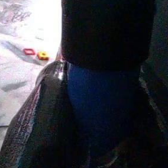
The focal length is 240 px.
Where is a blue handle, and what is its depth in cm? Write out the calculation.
Location: (105, 103)
Opposite edges: (73, 109), (131, 113)
Apparent span = √((131 − 73)² + (113 − 109)²) = 58 px
Real span ≈ 1.6 cm
Distance = focal length × real span / apparent span = 240 × 1.6 / 58 = 6.6 cm
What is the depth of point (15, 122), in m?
0.064
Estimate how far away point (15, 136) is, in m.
0.060
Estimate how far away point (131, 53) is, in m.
0.060
